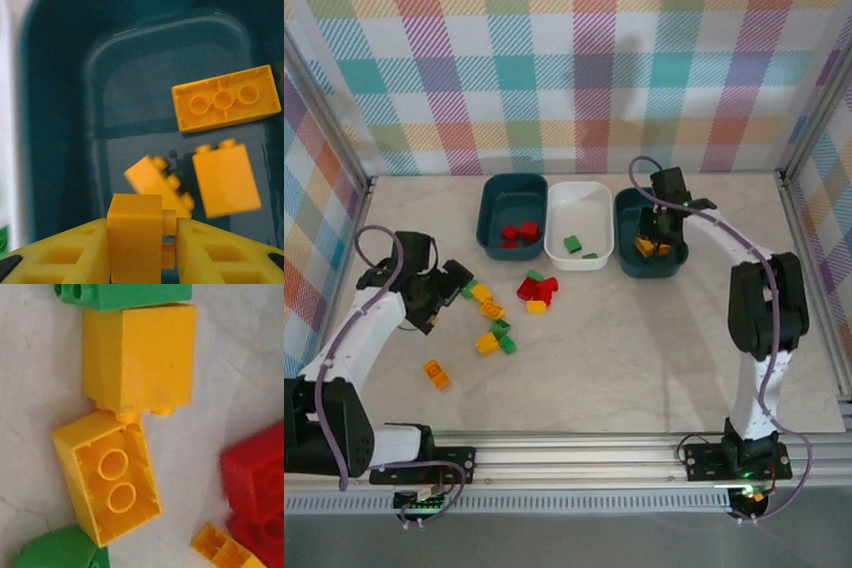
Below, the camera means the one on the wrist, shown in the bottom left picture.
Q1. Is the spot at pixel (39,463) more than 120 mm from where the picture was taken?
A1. Yes

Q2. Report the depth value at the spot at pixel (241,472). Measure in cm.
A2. About 25 cm

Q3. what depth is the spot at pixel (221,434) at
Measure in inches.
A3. About 10 in

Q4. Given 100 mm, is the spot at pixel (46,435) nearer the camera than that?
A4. No

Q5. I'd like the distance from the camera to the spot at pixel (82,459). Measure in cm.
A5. About 20 cm

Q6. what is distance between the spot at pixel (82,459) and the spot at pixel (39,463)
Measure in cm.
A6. About 2 cm

